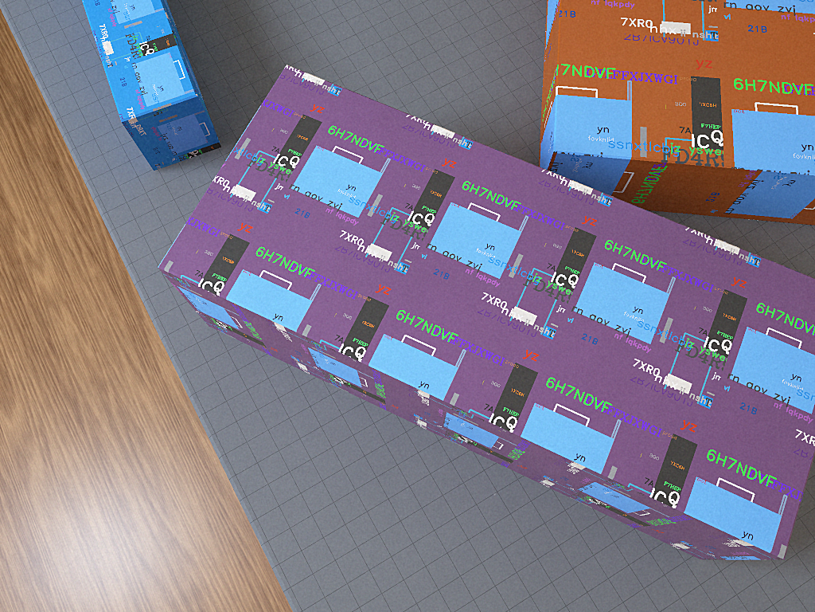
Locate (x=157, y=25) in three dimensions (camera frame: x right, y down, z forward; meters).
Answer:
(-0.125, -0.140, 0.361)

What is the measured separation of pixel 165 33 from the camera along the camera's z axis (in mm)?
360

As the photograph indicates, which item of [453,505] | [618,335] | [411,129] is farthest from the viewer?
[453,505]

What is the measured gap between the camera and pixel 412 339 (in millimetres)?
274

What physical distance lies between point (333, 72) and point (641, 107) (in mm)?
170

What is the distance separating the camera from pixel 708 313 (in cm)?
27.7

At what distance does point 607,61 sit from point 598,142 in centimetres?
4.6

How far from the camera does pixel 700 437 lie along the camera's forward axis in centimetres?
26.1

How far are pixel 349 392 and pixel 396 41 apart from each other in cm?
20.6

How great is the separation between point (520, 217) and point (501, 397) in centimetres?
7.4

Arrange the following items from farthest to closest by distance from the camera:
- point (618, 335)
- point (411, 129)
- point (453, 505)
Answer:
point (453, 505), point (411, 129), point (618, 335)

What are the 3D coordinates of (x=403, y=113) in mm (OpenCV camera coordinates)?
(-2, -82, 308)

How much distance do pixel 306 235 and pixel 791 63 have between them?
9.83 inches

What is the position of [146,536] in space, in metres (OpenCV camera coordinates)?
(-0.359, 0.317, 0.995)

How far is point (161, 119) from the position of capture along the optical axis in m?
0.353

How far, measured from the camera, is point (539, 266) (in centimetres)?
28.4

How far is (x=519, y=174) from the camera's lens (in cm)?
29.8

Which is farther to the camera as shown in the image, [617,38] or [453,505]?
[617,38]

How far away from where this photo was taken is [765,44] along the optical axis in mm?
352

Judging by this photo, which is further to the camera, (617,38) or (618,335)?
(617,38)

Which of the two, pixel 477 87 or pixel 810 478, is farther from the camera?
pixel 477 87

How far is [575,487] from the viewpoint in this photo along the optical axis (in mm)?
301

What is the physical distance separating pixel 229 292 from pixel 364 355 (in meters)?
0.059
